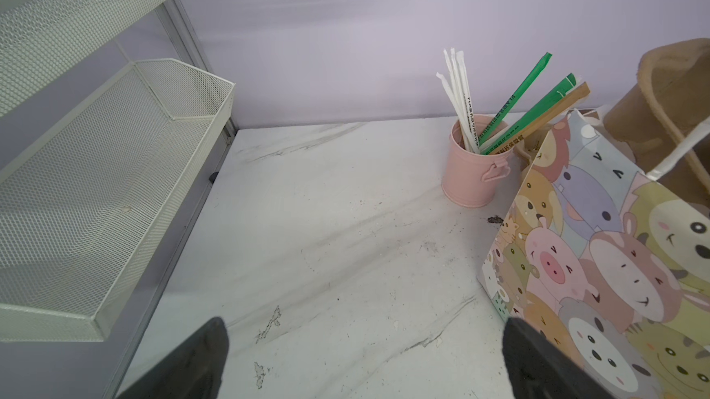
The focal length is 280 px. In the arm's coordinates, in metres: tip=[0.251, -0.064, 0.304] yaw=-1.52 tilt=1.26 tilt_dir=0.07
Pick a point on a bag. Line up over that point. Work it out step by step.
Bag: at (632, 282)
Spot straight below the gripper: below the picture
Offset right in the picture: about 0.164 m
Offset up in the picture: about 0.047 m
Picture right, in the arm's axes = (cos(yaw), sin(yaw)) = (cos(-1.52), sin(-1.52)) = (0.051, -0.999)
Picture up, in the arm's axes = (-sin(yaw), cos(yaw)) = (0.999, 0.051)
Move = offset right * picture right + offset up * picture up = 0.164 * (0.051, -0.999) + 0.047 * (0.999, 0.051) = (0.055, -0.161) m
Target = tip + move = (0.251, -0.064) + (0.055, -0.161) = (0.306, -0.225) m
Distance to move = sqrt(0.055^2 + (-0.161)^2) = 0.170 m
Lined up before the move (within 0.02 m)? 0.170 >= 0.02, so no
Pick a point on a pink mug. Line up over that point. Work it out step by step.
Pink mug: at (474, 172)
Spot straight below the gripper: below the picture
Offset right in the picture: about 0.154 m
Offset up in the picture: about 0.269 m
Picture right, in the arm's axes = (cos(yaw), sin(yaw)) = (cos(-1.52), sin(-1.52)) = (0.051, -0.999)
Picture up, in the arm's axes = (-sin(yaw), cos(yaw)) = (0.999, 0.051)
Move = offset right * picture right + offset up * picture up = 0.154 * (0.051, -0.999) + 0.269 * (0.999, 0.051) = (0.277, -0.140) m
Target = tip + move = (0.251, -0.064) + (0.277, -0.140) = (0.528, -0.204) m
Distance to move = sqrt(0.277^2 + (-0.140)^2) = 0.310 m
Lined up before the move (within 0.02 m)? 0.310 >= 0.02, so no
